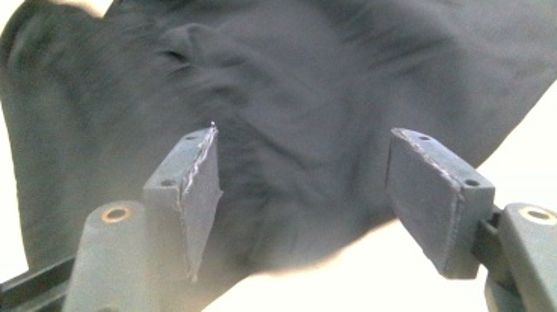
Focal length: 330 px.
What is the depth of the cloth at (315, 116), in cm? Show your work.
Physical span ≈ 31.9 cm
Edges: (5, 116), (524, 116)
Span in the image = 524 − 5 = 519 px
Depth = focal length × physical span ÷ span in the image = 330 × 31.9 ÷ 519 = 20.3 cm
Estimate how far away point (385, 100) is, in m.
0.189
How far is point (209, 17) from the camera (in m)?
0.253
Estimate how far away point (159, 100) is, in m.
0.204
